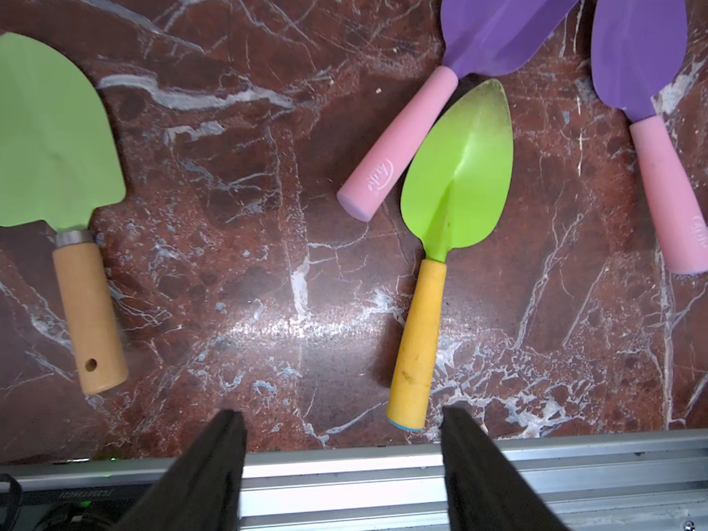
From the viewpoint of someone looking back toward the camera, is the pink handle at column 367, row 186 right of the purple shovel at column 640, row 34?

Yes

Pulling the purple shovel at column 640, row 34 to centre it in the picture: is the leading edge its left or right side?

Left

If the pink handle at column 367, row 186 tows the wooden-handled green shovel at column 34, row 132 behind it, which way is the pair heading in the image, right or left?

Right

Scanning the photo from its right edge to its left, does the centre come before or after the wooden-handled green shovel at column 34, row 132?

Before

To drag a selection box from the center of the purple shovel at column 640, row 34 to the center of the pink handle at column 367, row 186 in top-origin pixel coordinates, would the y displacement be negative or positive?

Positive

